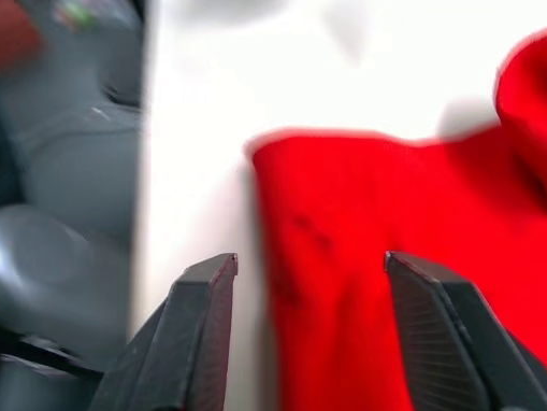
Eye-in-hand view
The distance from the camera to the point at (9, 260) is 11.3 inches.
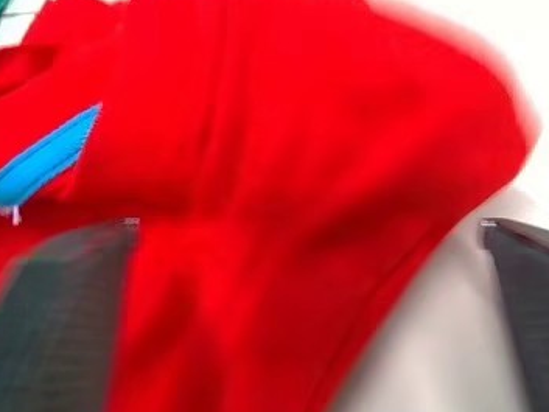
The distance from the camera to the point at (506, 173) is 4.4 inches.
